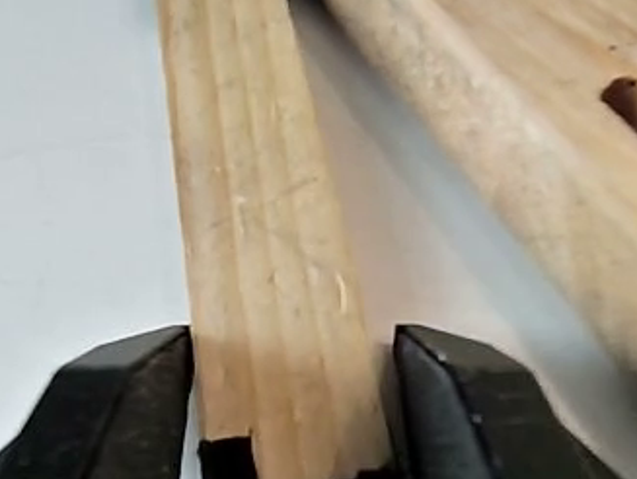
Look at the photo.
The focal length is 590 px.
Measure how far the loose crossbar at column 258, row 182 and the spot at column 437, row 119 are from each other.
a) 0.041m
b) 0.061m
a) 0.041m
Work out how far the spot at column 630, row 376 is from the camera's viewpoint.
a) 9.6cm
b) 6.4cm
a) 9.6cm
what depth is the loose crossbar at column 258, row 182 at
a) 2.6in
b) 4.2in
b) 4.2in
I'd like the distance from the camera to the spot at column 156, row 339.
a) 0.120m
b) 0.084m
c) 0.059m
b) 0.084m
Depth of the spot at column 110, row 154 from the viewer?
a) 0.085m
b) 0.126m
b) 0.126m
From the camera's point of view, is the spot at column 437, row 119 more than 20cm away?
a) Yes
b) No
b) No
